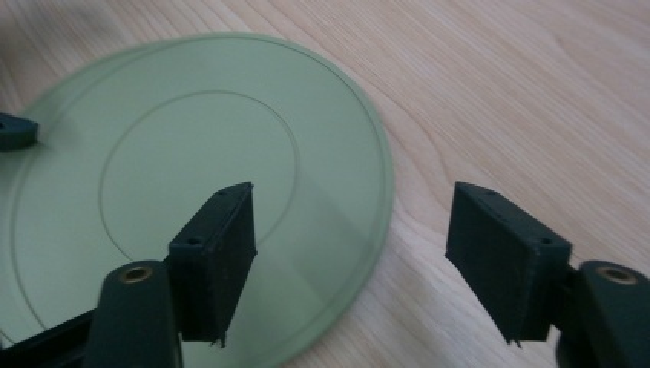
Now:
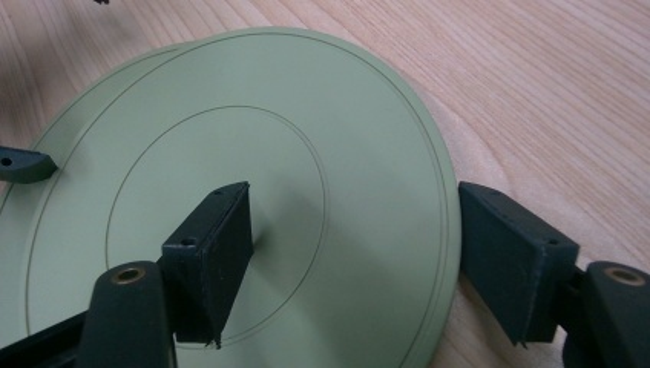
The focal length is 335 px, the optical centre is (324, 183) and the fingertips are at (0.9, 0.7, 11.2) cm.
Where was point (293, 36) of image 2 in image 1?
[278, 41]
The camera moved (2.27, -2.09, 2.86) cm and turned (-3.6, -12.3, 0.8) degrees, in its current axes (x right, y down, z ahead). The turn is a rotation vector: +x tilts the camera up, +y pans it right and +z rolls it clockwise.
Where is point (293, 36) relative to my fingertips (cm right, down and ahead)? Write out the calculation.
Same point in image 1: (278, 41)
Lens distortion: small
Without the rotation = (278, 41) rotated by (3.6, 12.3, -0.8) degrees = (348, 17)
Parallax in x = 348 − 293 = 55 px
Pixels from centre = 348 − 324 = 24 px
Depth = (focal length × move right − pixels from centre × move ahead) / parallax = (335 × 2.27 − 24 × 2.86) / 55 = (760.45 − 68.64) / 55 = 691.81 / 55 = 12.6 cm
Right of the camera = (x − centre x) × depth / focal length = (293 − 324) × 12.6 / 335 = -1.2 cm
Down from the camera = (y − centre y) × depth / focal length = (36 − 183) × 12.6 / 335 = -5.5 cm
From the fingertips = (right, down, depth) − fingertips = (-1.2, -5.5, 12.6) − (0.9, 0.7, 11.2) = (-2.1, -6.2, 1.4) cm
Would the fingertips close on that exact spot? no
